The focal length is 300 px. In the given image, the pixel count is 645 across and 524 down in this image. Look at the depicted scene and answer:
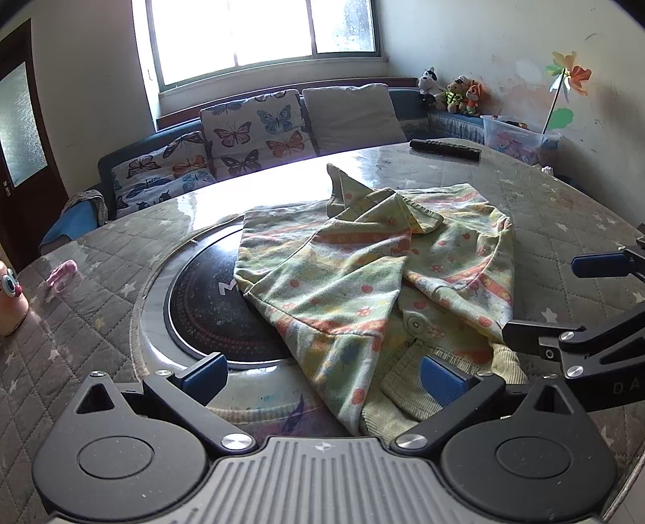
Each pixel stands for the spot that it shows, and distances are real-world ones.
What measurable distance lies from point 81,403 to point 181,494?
0.054 metres

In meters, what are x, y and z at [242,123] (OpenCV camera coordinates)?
(-0.479, -0.931, 1.524)

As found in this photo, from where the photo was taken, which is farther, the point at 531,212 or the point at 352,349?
the point at 531,212

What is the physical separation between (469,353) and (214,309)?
8.98 inches

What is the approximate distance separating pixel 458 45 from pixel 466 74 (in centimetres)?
24.8

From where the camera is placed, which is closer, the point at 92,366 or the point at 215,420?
the point at 215,420

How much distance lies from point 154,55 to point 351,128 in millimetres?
1863

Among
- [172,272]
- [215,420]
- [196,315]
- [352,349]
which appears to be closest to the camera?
[215,420]

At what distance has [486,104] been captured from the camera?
5.103ft

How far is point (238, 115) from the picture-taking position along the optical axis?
4.930ft

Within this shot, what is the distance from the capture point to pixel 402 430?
0.144m

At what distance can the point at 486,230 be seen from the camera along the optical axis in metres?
0.311

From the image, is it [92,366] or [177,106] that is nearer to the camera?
[92,366]

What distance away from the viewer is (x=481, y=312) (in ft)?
0.597

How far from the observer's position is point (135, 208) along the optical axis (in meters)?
1.314

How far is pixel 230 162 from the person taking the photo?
157.7cm

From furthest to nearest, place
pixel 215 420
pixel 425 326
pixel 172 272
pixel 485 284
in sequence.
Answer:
pixel 172 272, pixel 485 284, pixel 425 326, pixel 215 420

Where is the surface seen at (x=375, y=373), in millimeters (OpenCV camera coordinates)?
(31, 57, 181)

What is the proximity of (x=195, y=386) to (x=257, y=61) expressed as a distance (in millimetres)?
2873

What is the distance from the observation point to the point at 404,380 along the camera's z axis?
0.185 meters

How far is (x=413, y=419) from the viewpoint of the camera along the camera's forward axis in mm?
160

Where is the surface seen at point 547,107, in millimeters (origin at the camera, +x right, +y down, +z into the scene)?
(1279, -1009, 1133)

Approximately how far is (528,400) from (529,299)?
21.5cm
